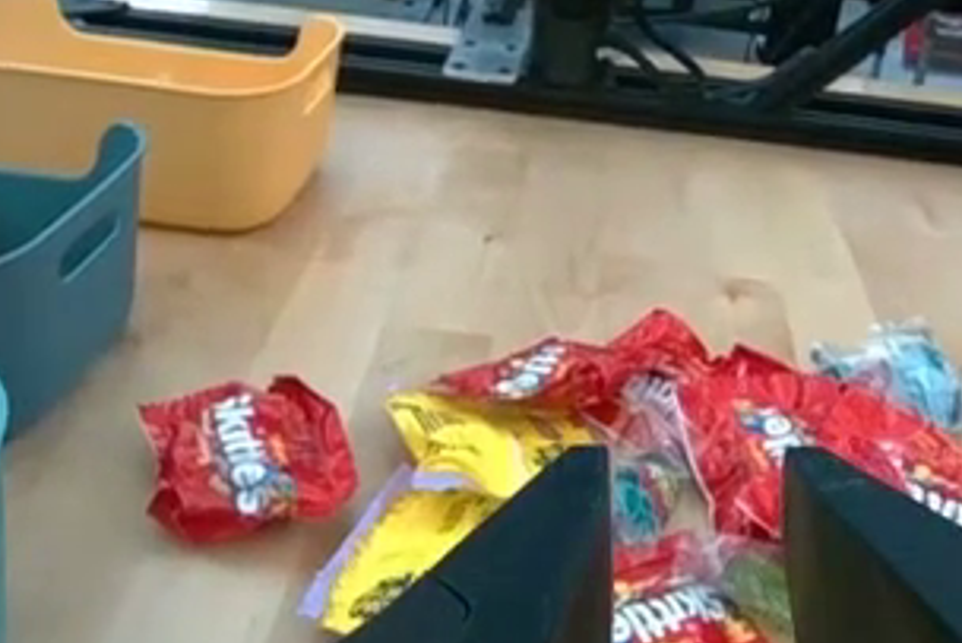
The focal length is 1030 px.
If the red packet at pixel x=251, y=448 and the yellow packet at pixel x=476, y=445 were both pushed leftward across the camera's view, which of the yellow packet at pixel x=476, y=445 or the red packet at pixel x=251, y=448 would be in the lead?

the red packet

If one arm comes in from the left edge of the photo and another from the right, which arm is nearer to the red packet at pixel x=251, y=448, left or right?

left

